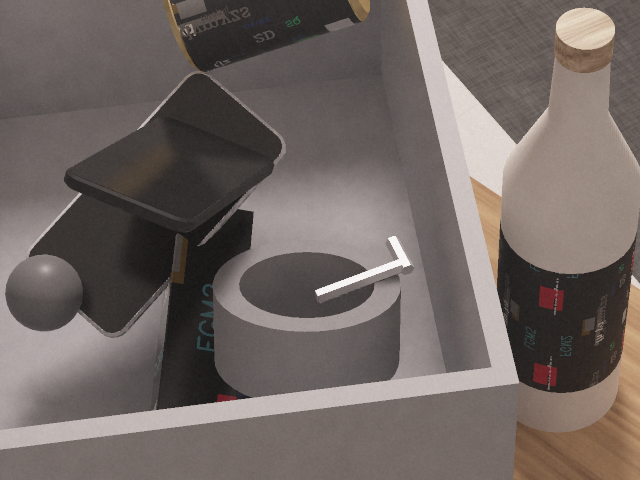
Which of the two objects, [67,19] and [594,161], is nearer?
[594,161]

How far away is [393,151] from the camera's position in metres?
1.541

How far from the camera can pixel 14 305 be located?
1353 millimetres

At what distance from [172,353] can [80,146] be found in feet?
0.811

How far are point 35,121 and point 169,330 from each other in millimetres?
266

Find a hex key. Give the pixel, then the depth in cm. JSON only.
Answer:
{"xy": [371, 274], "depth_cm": 131.5}

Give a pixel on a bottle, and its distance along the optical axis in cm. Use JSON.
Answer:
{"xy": [569, 238], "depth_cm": 126.0}

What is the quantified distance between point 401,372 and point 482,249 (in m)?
0.177

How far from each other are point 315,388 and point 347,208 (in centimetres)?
24.6

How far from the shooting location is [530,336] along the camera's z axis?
4.380 feet

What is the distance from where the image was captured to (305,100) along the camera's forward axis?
1572mm

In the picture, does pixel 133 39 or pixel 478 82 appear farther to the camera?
pixel 478 82

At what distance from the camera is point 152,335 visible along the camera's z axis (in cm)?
144.8

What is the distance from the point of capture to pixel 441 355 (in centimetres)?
143.3

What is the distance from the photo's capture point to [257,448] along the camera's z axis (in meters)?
1.224

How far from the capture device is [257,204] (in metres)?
1.515

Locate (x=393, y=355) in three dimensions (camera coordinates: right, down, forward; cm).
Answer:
(4.1, 6.5, 131.5)

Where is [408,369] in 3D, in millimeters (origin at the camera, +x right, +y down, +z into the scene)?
(54, 79, 1427)

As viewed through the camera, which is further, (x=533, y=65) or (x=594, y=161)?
(x=533, y=65)
